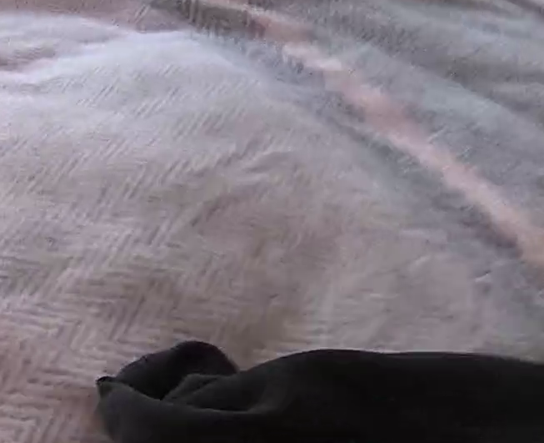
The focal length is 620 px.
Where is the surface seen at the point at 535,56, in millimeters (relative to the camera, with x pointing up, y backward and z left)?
(134, -443, -198)

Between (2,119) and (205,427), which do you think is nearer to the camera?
(205,427)

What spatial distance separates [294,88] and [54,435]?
0.239 metres

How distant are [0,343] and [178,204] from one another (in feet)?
0.297

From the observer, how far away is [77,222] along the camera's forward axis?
231mm

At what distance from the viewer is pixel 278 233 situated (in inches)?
9.92

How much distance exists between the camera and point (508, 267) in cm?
28.0

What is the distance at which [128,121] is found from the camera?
0.282m

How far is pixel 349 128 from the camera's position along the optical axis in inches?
13.11

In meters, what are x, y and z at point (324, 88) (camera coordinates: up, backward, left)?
(0.079, -0.360, -0.029)

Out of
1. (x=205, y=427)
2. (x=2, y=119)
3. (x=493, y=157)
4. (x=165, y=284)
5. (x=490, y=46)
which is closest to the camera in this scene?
(x=205, y=427)

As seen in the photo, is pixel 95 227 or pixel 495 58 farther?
pixel 495 58

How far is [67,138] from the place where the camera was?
10.45 inches

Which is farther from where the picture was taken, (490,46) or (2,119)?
(490,46)

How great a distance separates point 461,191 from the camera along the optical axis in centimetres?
31.6

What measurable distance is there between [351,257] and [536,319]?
0.288 ft

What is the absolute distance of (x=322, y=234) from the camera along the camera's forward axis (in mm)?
257

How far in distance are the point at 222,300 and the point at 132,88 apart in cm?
13.8

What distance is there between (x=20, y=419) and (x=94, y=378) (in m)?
0.027

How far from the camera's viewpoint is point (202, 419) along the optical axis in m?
0.145

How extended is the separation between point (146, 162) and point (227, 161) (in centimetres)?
3.6

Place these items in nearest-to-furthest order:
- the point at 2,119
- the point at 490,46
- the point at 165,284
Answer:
the point at 165,284 < the point at 2,119 < the point at 490,46

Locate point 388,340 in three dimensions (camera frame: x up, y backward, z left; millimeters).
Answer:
(-43, -223, -43)
